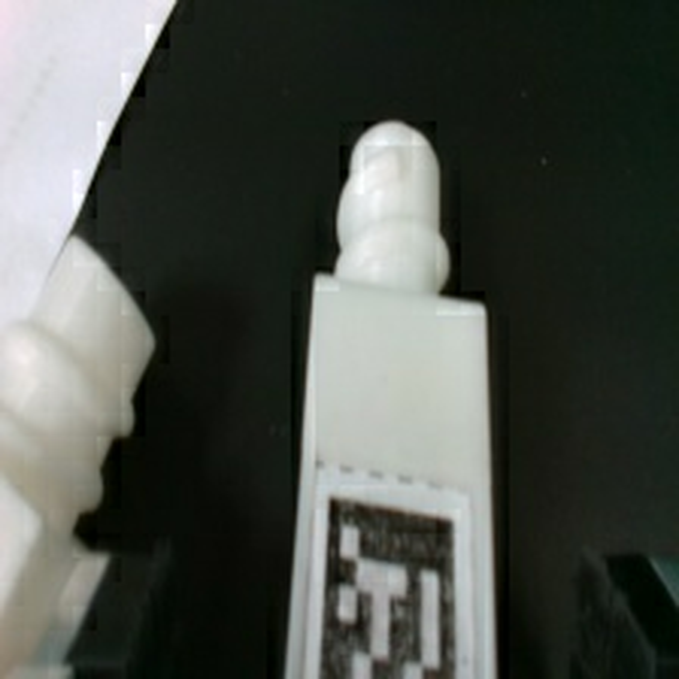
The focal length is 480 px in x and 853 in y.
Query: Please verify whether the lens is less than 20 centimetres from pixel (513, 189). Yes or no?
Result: Yes
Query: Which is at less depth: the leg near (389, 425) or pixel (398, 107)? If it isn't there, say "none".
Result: The leg near (389, 425)
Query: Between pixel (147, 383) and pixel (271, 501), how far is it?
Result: 3 centimetres
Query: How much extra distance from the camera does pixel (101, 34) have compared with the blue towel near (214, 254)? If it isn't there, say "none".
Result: none
